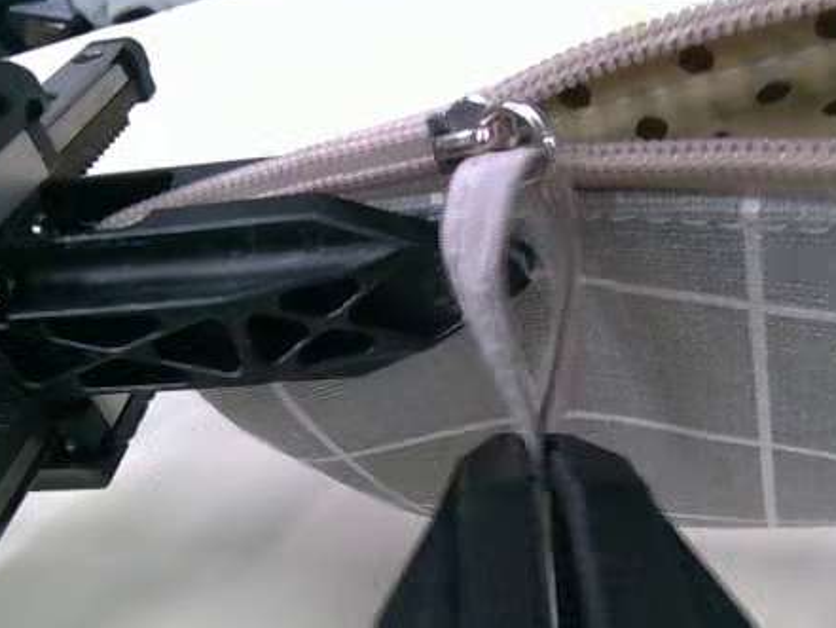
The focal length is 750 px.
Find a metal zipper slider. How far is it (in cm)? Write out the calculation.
Position in the image: (474, 126)
Endpoints: (433, 141), (544, 116)
Size in the image = √((544 - 433)² + (141 - 116)²) = 114 px
True size ≈ 1.4 cm
Distance = focal length × true size / size in the image = 750 × 1.4 / 114 = 9.2 cm
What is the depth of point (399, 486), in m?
0.155
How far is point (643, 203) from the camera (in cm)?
9.3
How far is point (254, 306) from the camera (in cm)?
9.9
